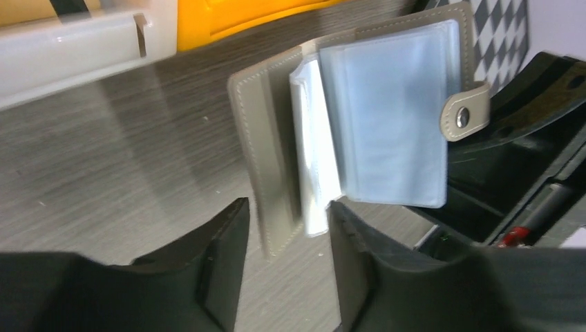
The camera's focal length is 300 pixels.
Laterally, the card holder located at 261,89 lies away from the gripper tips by 0.01 metres to the left.
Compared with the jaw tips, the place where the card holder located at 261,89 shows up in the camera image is higher.
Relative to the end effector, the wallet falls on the right.
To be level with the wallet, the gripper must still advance 0.05 metres.
